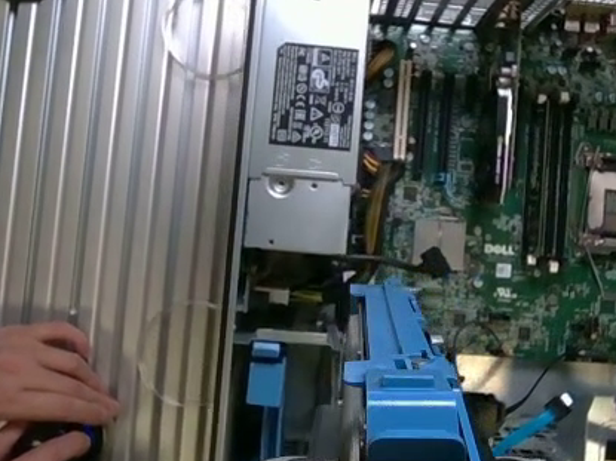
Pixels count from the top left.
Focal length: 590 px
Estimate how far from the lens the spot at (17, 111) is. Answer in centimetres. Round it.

It's 53 centimetres away.

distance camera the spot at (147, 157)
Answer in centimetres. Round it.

Roughly 53 centimetres.

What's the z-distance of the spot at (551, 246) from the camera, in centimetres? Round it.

Maybe 50 centimetres.

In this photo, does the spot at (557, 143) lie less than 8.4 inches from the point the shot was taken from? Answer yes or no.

no

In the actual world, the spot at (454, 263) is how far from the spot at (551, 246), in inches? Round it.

Around 3 inches, point to point.

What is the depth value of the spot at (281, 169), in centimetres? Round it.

36 centimetres or so.

